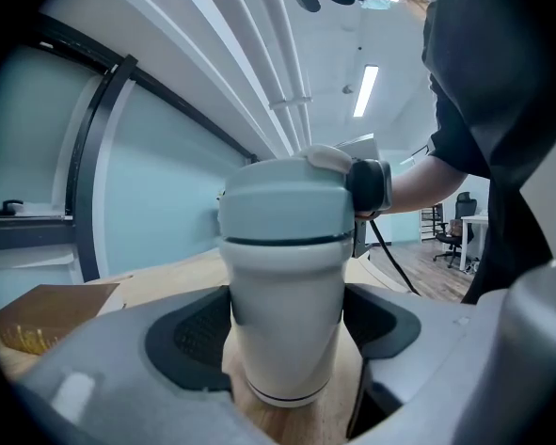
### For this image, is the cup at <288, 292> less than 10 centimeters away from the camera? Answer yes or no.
yes

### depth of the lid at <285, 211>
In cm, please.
5.4

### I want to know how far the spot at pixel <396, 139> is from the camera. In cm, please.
278.2

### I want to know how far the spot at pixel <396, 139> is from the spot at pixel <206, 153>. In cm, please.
447.2

